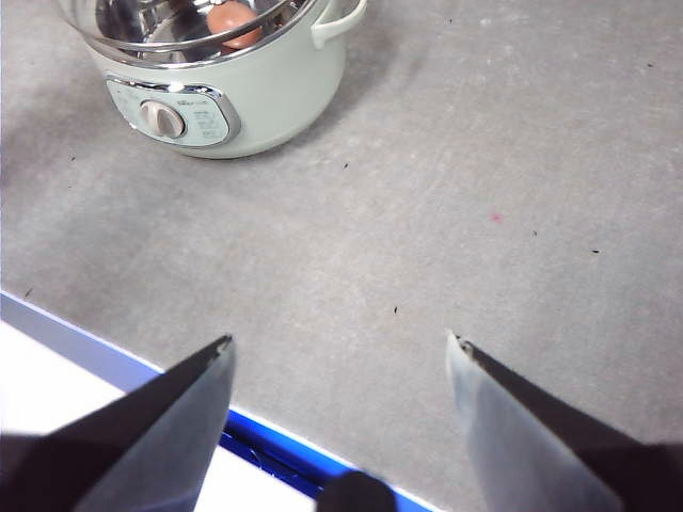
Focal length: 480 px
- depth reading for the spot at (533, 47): 53.8 cm.
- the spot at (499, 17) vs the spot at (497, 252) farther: The spot at (499, 17).
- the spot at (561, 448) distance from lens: 8.0 cm.
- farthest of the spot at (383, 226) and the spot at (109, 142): The spot at (109, 142).
